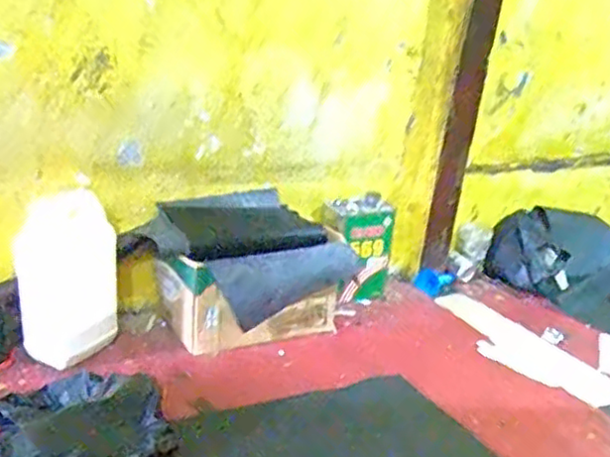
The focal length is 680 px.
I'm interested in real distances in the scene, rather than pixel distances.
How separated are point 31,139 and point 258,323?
645 mm

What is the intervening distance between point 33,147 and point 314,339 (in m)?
0.78

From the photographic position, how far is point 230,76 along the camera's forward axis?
1.60m

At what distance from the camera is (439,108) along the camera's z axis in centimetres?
197.4

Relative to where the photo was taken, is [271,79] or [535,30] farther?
[535,30]

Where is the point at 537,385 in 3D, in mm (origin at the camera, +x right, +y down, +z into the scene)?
(532, 363, 1536)

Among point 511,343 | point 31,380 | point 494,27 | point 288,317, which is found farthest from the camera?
point 494,27

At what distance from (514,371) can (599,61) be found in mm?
1157

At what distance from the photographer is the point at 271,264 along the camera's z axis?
1.61 m

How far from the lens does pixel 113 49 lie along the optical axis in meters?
1.49

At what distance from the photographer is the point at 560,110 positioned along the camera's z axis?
7.480ft

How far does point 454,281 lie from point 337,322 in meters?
0.54

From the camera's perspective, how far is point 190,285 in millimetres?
1500

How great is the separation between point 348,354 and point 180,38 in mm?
828

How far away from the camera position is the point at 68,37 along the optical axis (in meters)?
1.44

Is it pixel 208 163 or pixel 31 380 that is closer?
pixel 31 380

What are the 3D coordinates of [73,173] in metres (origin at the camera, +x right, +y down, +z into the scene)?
(-0.527, -0.119, 1.553)

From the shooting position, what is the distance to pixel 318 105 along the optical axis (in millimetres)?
1769

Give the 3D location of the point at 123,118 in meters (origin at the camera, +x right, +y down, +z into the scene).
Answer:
(-0.409, -0.240, 1.552)

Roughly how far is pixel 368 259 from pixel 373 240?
5.4cm

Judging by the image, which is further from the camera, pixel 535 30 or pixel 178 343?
pixel 535 30

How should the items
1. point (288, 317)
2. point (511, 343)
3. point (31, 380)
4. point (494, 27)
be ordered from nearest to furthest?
point (31, 380)
point (288, 317)
point (511, 343)
point (494, 27)

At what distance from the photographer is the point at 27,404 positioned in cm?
115.9
